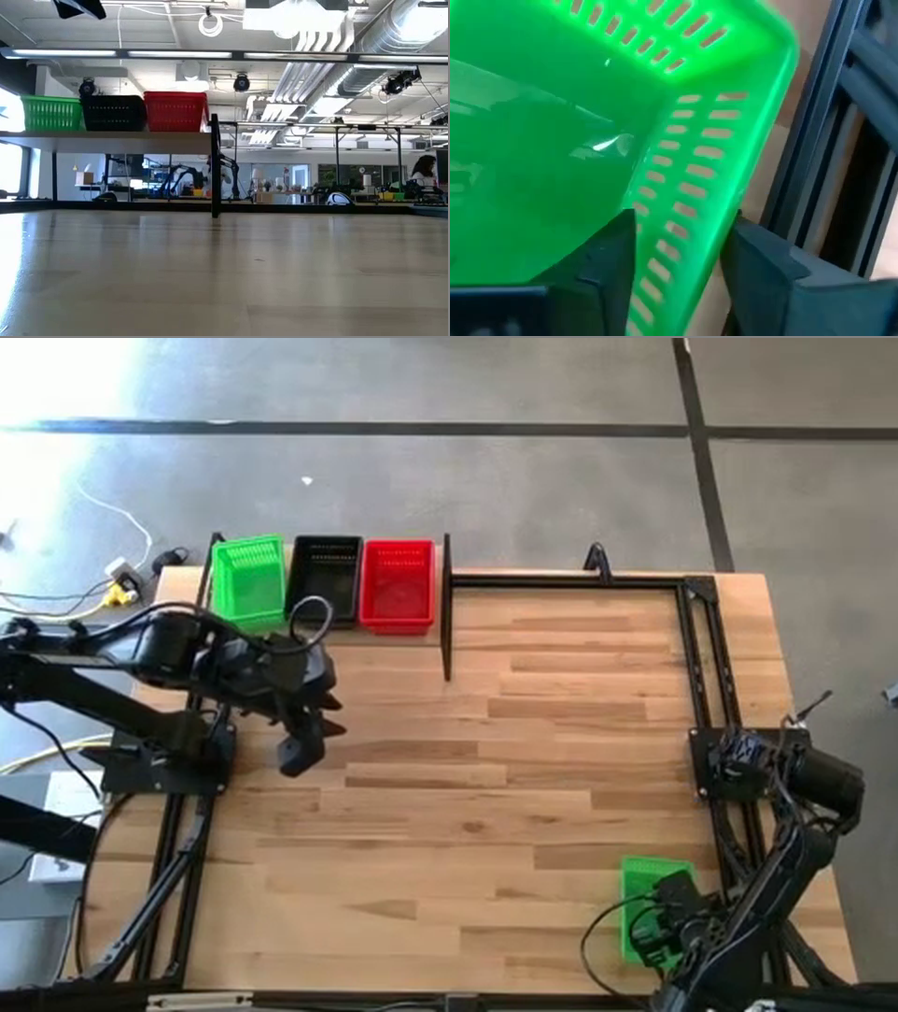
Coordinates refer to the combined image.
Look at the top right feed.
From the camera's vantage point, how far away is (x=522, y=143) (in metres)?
0.106

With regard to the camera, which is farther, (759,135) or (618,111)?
(618,111)

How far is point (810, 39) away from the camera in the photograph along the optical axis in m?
0.168

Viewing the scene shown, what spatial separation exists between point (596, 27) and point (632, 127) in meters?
0.040

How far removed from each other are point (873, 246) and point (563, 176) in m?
0.170

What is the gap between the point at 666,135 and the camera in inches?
4.71

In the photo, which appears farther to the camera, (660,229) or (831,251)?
(831,251)

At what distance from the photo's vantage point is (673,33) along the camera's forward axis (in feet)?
0.322

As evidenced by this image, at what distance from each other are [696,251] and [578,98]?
0.072 m

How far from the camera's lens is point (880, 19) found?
165 mm

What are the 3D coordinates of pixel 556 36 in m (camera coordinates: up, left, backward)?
(0.047, 0.042, -0.106)

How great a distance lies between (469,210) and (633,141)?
0.066m

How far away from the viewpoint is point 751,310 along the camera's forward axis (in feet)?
0.261

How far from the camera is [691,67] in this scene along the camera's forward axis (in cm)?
11.2

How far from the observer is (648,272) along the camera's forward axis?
0.093 meters

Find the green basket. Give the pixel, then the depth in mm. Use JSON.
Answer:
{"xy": [533, 140], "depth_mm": 108}

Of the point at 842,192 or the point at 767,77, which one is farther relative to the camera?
the point at 842,192

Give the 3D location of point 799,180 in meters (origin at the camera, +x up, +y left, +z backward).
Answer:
(-0.006, -0.063, -0.157)
